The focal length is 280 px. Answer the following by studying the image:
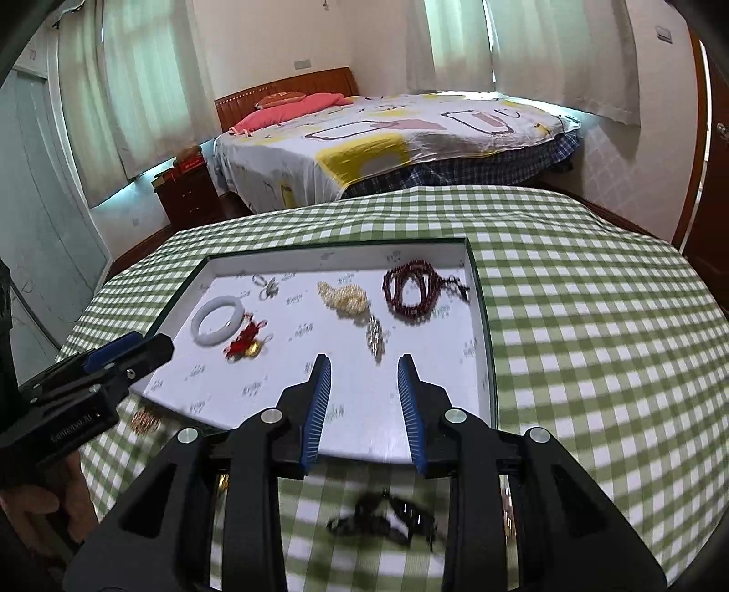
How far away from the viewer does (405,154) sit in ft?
1.932

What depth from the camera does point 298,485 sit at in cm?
15.4

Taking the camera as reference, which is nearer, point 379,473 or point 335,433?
point 379,473

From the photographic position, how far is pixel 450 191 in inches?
18.07

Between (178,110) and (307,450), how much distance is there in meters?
2.634

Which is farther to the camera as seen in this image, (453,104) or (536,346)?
(453,104)

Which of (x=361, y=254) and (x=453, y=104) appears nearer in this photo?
(x=361, y=254)

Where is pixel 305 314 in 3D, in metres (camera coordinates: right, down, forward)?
(-0.058, 0.021, 0.274)

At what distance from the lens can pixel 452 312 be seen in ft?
0.797

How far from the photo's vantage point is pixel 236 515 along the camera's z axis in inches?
1.59

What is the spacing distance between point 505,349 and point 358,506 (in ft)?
0.535

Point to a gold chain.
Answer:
[145, 421]

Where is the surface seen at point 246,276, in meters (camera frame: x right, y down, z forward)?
(-0.154, -0.023, 0.344)

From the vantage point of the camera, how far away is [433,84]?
152.9cm

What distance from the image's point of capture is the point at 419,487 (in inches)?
5.65

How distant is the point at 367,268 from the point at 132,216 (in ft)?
8.596

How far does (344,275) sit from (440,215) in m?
0.199

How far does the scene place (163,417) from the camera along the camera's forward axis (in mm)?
201
